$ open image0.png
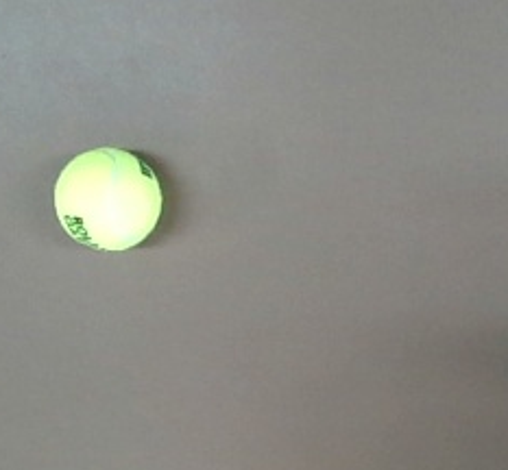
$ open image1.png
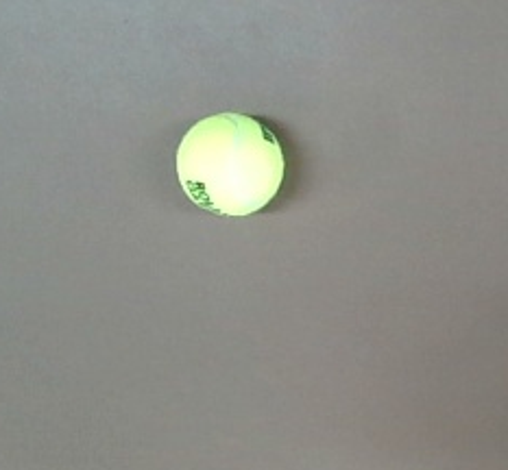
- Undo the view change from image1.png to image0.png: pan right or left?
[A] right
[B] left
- [B]
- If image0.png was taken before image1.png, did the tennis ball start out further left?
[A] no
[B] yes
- [B]
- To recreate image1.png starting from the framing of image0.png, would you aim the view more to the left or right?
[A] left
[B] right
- [A]
